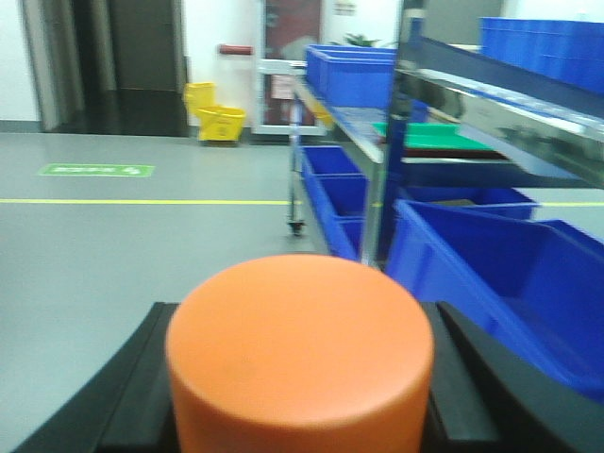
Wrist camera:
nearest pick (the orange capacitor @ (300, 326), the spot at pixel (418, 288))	the orange capacitor @ (300, 326)
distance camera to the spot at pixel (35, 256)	2.2 m
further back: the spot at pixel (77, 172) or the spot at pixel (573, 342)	the spot at pixel (77, 172)
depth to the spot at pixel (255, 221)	2.8 m
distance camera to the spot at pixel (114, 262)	2.2 m
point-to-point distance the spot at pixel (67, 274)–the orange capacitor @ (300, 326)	2.3 m
